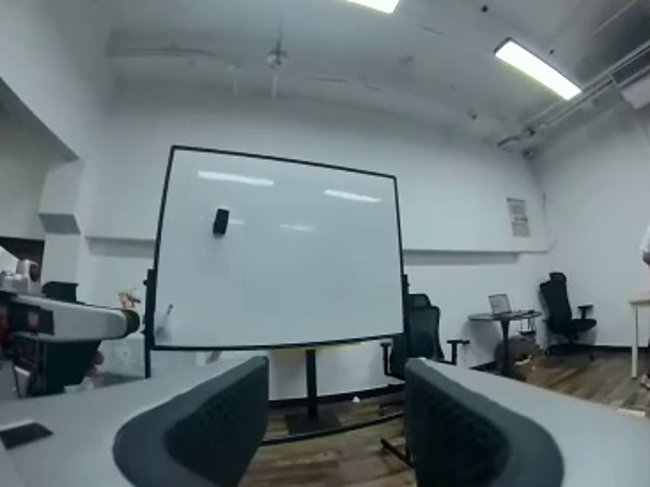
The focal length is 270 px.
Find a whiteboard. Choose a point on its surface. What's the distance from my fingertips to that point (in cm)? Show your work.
Where the fingertips would meet: at (318, 353), depth ≈ 10.7 cm
Whiteboard: at (305, 264), depth ≈ 126.0 cm
Ahead = object depth − fingertip depth = 126.0 − 10.7 = 115.3 cm
Right of the fingertips ≈ -13.1 cm
Down from the fingertips ≈ 12.3 cm
Total distance = √(ahead² + right² + down²) = √(115.3² + (-13.1)² + 12.3²) = 116.7 cm
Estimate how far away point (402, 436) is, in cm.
165.8
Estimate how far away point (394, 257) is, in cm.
144.2
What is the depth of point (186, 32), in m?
2.025
